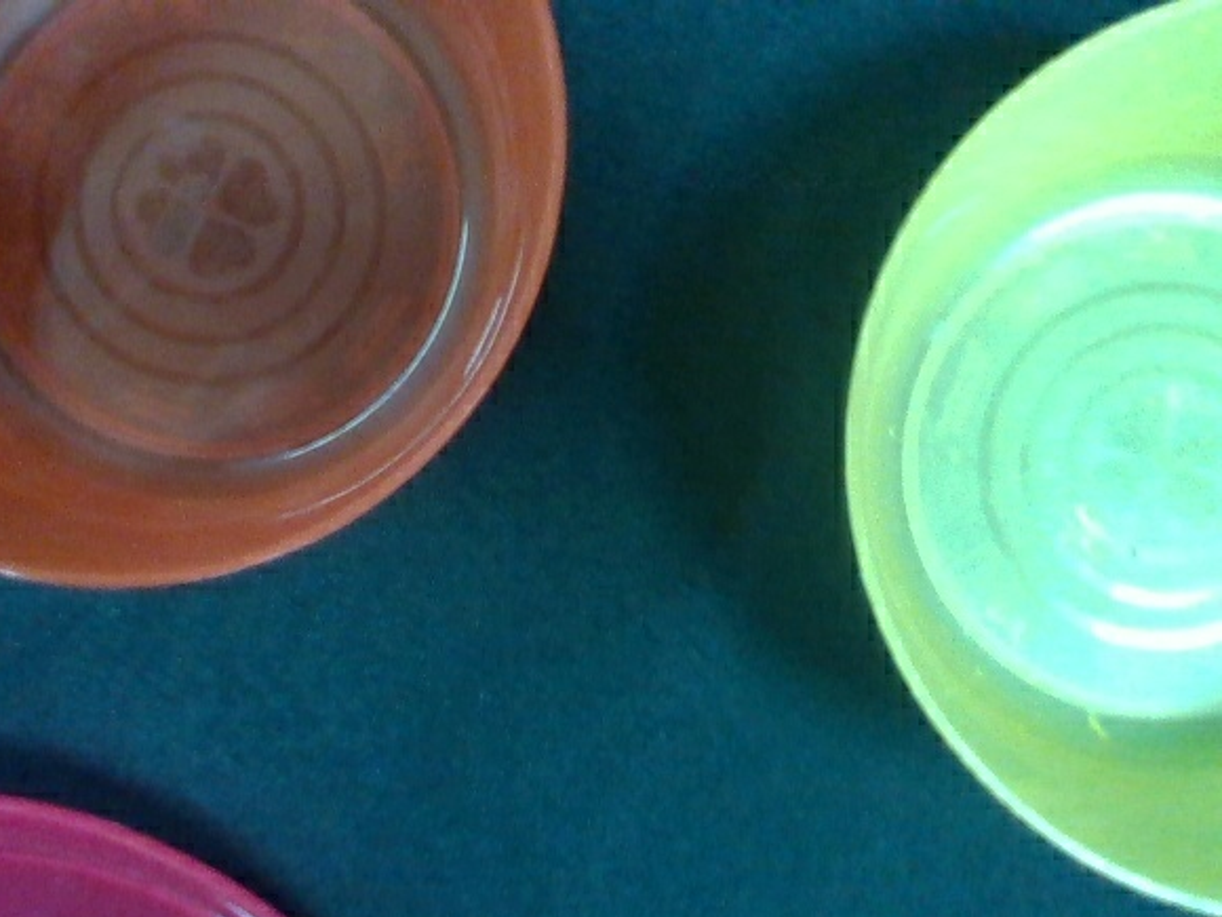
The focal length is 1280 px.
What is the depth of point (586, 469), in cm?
21.5
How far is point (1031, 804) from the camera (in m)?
0.169
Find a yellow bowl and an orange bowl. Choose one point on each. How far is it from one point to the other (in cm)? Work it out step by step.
Yellow bowl: at (1054, 462), depth: about 21.2 cm
Orange bowl: at (209, 251), depth: about 21.4 cm
Offset across the image: about 14.4 cm
Depth offset = 21.4 - 21.2 = 0.2 cm
Total distance = sqrt(offset across the image^2 + depth offset^2) = sqrt(14.4^2 + 0.2^2) = 14.4 cm
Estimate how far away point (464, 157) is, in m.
0.213
